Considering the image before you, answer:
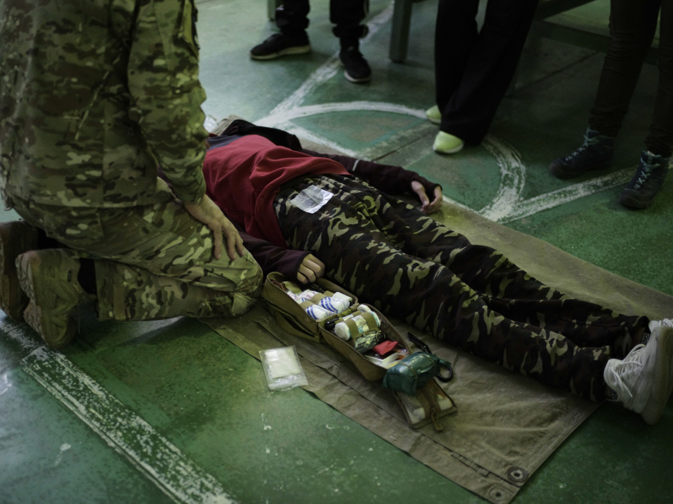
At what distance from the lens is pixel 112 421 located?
1.65m

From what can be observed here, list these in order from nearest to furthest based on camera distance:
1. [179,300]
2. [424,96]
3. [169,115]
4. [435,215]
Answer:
[169,115]
[179,300]
[435,215]
[424,96]

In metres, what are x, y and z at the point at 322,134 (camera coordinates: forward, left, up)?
(3.16, 0.07, 0.60)

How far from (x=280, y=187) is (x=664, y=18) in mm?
1655

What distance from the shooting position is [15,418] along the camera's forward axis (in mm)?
1649

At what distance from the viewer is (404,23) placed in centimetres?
392

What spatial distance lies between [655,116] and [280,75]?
2134 mm

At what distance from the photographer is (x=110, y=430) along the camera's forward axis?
1628mm

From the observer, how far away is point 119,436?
5.28 ft

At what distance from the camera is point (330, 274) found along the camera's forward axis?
6.53 feet

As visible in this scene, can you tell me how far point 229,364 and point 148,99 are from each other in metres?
0.81

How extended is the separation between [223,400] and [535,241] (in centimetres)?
137

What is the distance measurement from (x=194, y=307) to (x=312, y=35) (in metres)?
3.02

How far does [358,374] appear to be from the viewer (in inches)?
70.9

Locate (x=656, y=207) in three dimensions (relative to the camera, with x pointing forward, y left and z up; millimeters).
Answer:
(2684, -1395, 193)

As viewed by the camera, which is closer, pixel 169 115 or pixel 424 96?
pixel 169 115

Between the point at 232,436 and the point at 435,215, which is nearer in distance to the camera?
the point at 232,436

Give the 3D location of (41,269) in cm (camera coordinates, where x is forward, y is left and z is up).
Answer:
(172, 82, -5)

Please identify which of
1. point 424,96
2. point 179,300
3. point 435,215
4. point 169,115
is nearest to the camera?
point 169,115

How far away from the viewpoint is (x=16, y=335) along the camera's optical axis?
1.90 m

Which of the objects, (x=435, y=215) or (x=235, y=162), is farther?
(x=435, y=215)

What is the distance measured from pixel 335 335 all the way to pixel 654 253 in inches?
55.0

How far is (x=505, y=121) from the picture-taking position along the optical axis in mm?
3381
